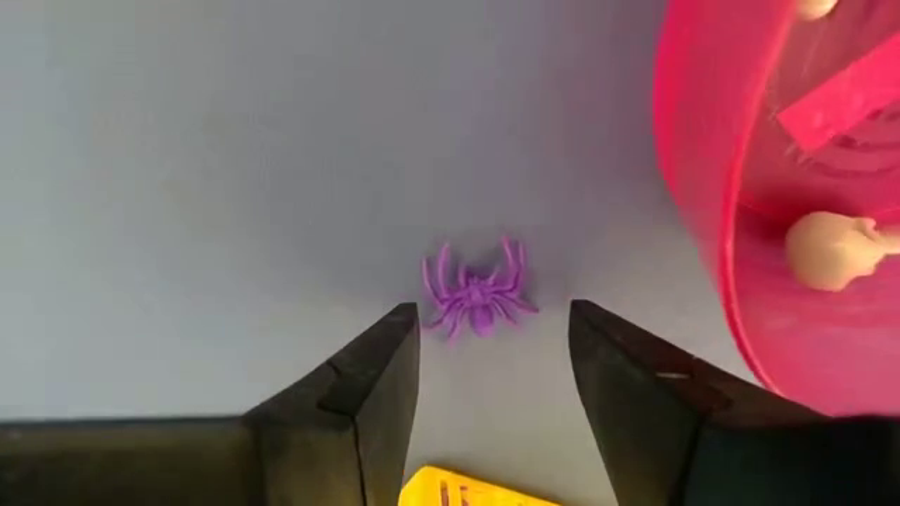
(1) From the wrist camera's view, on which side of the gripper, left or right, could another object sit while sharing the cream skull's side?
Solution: right
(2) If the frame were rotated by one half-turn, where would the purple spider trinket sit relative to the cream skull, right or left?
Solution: right
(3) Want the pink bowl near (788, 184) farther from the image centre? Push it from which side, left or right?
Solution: left
